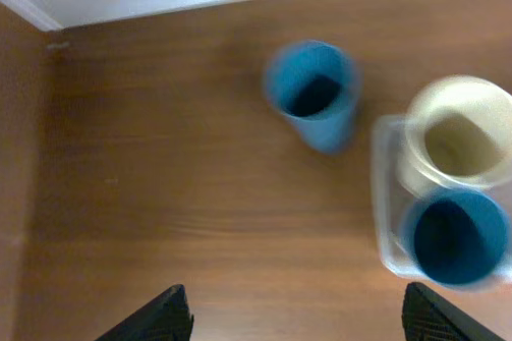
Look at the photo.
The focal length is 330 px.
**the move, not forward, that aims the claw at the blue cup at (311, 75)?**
right: 1.5 centimetres and up: 1.1 centimetres

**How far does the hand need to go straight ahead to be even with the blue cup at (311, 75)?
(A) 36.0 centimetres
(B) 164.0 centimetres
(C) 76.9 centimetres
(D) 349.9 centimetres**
(A) 36.0 centimetres

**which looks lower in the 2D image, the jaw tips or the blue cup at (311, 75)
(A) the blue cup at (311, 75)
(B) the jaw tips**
(B) the jaw tips

